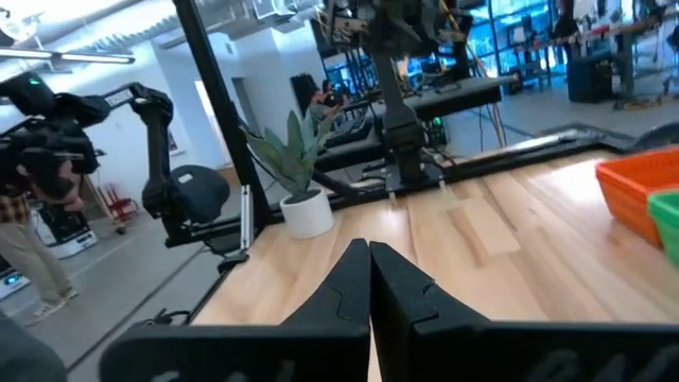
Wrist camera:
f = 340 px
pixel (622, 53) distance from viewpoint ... 433.2 cm
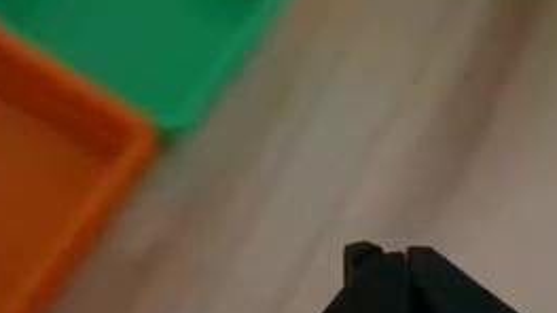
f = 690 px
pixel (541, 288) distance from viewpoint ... 33.1 cm
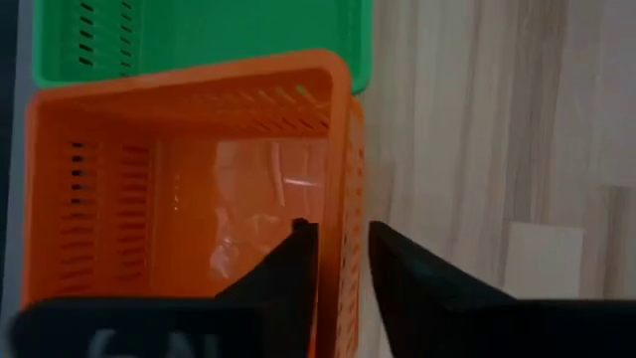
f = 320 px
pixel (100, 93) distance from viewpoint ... 12.6 cm
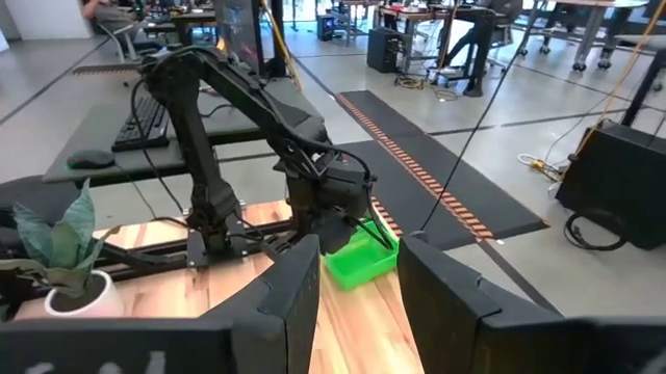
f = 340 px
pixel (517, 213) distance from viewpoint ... 229.0 cm
